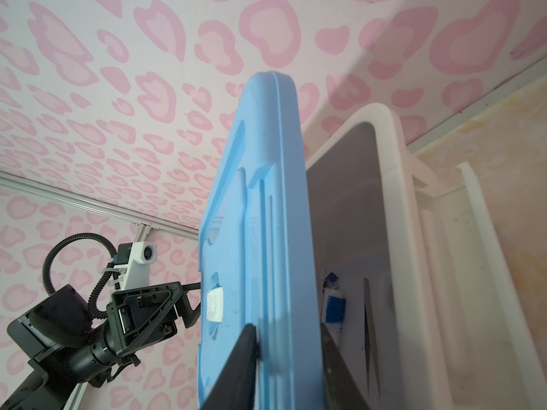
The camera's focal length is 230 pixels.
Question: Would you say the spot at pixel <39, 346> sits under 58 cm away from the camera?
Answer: yes

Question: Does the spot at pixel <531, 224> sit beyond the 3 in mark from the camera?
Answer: yes

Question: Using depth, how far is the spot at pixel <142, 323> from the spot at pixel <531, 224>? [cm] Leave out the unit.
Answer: 41.2

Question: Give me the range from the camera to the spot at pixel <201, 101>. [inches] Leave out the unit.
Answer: 14.8

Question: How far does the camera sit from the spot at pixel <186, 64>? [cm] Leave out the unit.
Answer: 32.7

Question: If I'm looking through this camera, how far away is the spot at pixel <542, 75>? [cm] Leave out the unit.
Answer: 22.2

